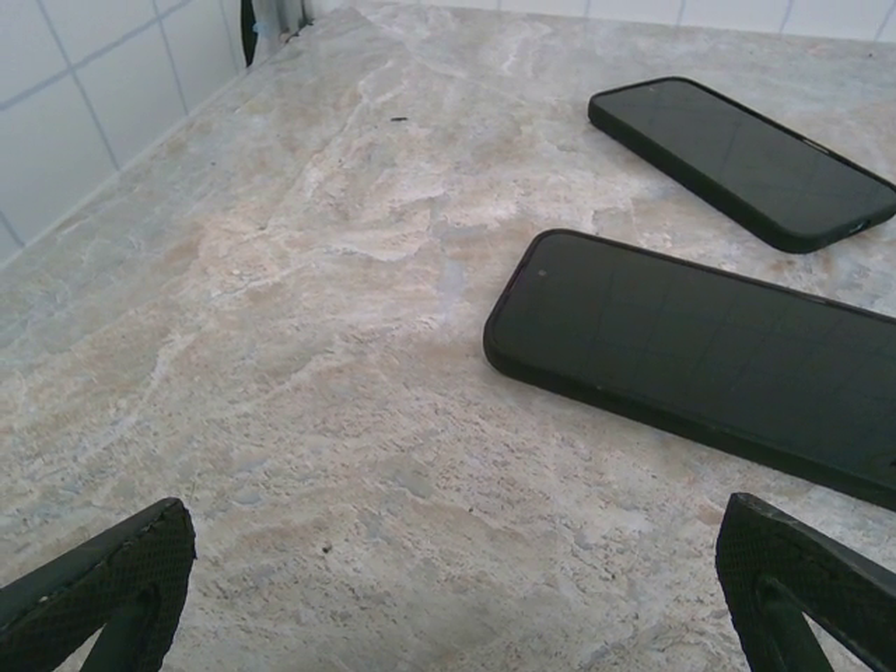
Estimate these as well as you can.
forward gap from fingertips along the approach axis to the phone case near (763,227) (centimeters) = 15.8
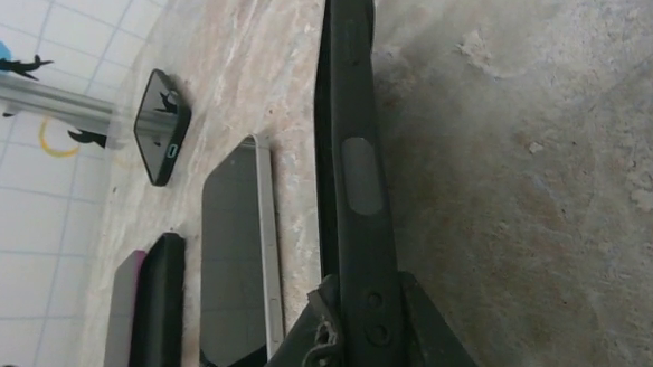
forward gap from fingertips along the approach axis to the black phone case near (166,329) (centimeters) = 11.5
